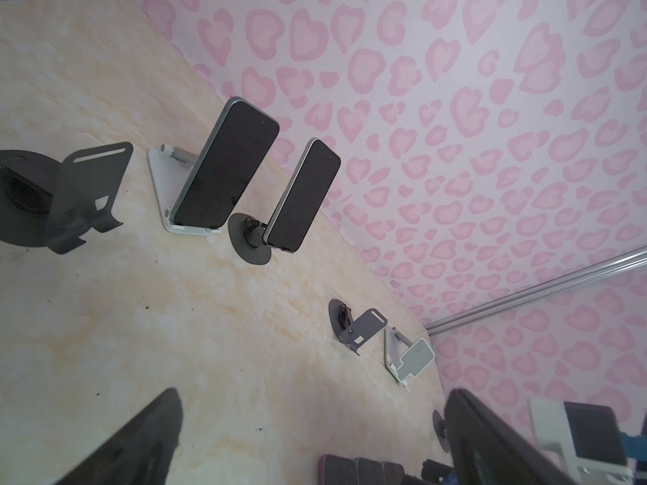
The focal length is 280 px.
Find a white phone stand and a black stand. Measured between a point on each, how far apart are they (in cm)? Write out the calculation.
White phone stand: at (404, 364), depth: about 59.3 cm
Black stand: at (245, 229), depth: about 42.6 cm
Difference in the image plane: about 39.8 cm
Depth difference = 59.3 - 42.6 = 16.7 cm
Distance = sqrt(difference in the image plane^2 + depth difference^2) = sqrt(39.8^2 + 16.7^2) = 43.2 cm
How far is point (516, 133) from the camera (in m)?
0.588
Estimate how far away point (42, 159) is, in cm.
24.7
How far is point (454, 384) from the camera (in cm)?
87.4
